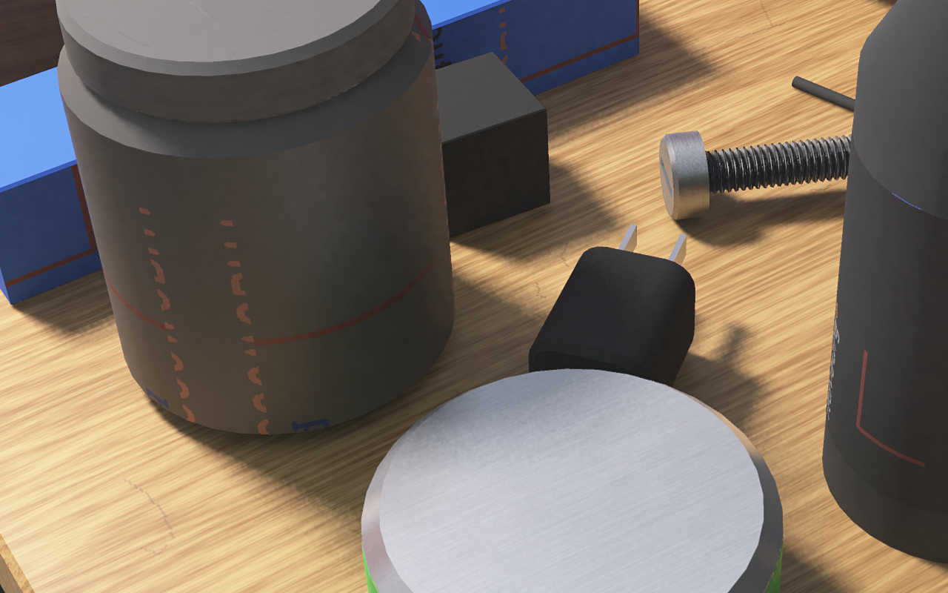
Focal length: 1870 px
Prompt: What is the depth value of pixel column 553, row 462 (centimeters)?
Response: 38.3 cm

Prompt: Distance of pixel column 459, row 242 from the lens (centimeters)?
Response: 49.4 cm

Prompt: So how far away from us is the charger at column 621, row 314 in this picture (centimeters)?
Response: 42.5 cm

